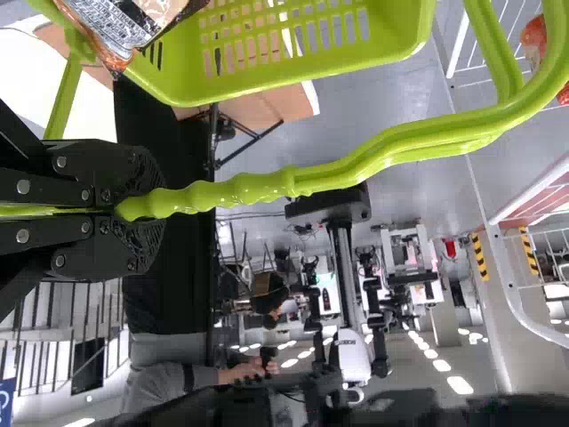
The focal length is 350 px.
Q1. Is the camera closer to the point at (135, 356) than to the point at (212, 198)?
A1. No

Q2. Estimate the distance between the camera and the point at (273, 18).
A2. About 402 mm

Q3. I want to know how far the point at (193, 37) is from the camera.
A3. About 420 mm

